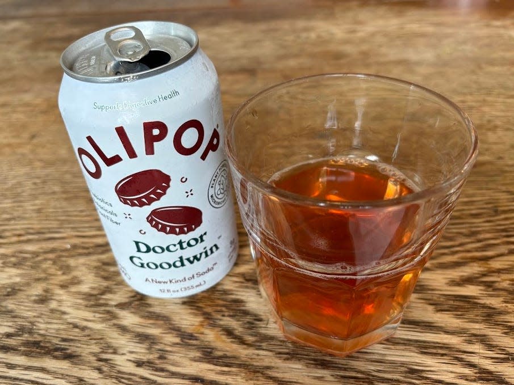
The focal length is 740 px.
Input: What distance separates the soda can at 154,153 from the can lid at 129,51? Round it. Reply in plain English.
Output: My estimate is 4 cm.
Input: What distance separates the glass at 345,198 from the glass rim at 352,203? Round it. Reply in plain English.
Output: My estimate is 7 cm.
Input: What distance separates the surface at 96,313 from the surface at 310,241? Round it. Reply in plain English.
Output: My estimate is 11 cm.
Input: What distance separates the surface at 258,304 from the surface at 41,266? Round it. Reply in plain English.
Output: My estimate is 11 cm.
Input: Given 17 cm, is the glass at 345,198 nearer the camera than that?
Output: No.
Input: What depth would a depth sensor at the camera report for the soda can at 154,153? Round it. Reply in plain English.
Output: Its depth is about 29 cm.
